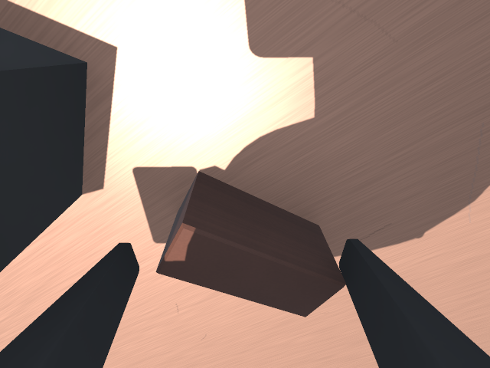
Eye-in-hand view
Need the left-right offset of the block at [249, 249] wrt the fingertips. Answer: With respect to the gripper tips, the lateral displacement of the block at [249, 249] is 0.3 centimetres to the right.
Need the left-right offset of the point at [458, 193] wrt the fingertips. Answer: With respect to the gripper tips, the lateral displacement of the point at [458, 193] is 10.5 centimetres to the right.
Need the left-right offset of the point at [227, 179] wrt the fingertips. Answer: With respect to the gripper tips, the lateral displacement of the point at [227, 179] is 0.5 centimetres to the left.
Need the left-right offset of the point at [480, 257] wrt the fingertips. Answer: With respect to the gripper tips, the lateral displacement of the point at [480, 257] is 14.3 centimetres to the right.
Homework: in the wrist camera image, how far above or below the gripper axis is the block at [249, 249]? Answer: To bring the jaws onto the block at [249, 249] vertically in the wrist view, the gripper should travel 1.6 centimetres up.
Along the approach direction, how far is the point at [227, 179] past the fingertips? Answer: Along the tool axis, the point at [227, 179] sits beyond the tool tip by 2.2 centimetres.
